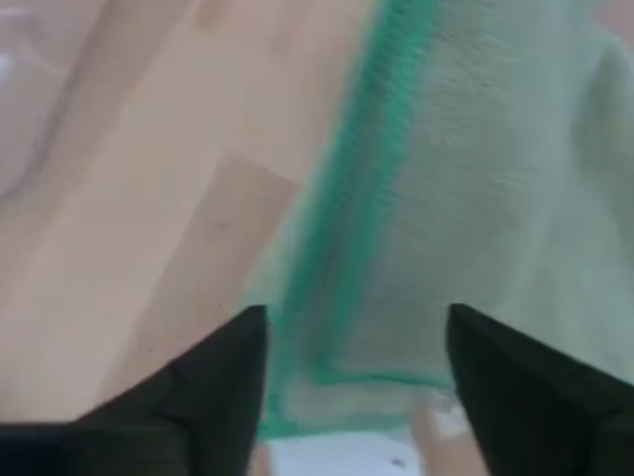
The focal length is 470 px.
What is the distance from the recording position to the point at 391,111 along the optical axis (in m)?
0.19

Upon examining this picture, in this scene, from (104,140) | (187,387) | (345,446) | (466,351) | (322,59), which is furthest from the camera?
(322,59)

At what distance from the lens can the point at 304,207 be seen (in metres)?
0.19

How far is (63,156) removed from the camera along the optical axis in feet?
0.59

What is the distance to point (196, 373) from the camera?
0.232 ft

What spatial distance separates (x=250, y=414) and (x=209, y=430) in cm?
2.4

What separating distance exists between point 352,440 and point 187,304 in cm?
7.7

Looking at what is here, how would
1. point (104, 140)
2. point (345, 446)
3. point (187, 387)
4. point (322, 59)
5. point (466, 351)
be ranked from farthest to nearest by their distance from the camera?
point (322, 59) → point (104, 140) → point (345, 446) → point (466, 351) → point (187, 387)

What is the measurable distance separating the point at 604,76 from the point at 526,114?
0.167 feet

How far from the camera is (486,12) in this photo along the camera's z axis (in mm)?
205

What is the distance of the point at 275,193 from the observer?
187 mm

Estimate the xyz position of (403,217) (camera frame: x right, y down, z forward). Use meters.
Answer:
(0.033, -0.008, 0.177)

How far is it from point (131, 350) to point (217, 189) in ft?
0.22

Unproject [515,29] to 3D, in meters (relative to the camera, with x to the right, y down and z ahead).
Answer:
(0.088, -0.092, 0.206)

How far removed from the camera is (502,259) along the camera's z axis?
17.8cm

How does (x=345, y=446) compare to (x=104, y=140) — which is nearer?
(x=345, y=446)

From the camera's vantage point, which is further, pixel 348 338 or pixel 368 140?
pixel 368 140

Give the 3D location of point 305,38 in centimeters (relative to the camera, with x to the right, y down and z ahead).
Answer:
(-0.5, -9.0, 21.1)

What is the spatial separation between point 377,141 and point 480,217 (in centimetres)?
5.0

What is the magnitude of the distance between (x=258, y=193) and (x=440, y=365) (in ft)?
0.31

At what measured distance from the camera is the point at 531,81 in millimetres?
200

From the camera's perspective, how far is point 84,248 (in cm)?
17.1

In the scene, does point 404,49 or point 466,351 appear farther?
point 404,49
